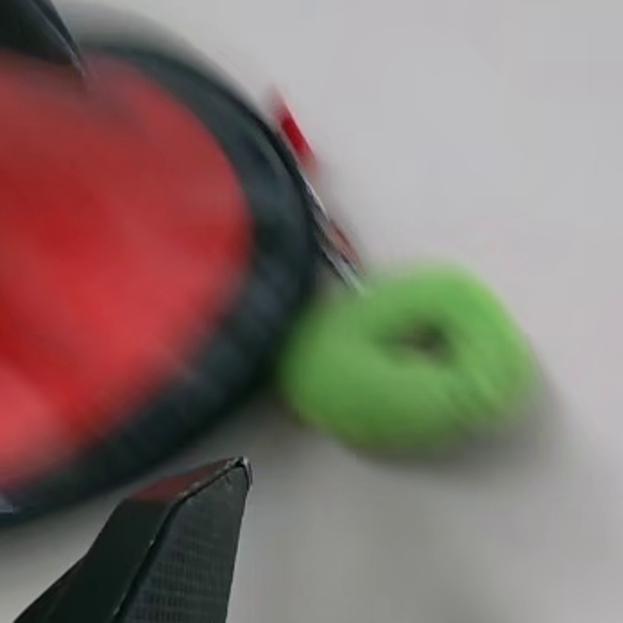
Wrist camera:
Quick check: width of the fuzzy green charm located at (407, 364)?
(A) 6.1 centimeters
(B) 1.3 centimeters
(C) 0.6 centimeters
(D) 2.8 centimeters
(A) 6.1 centimeters
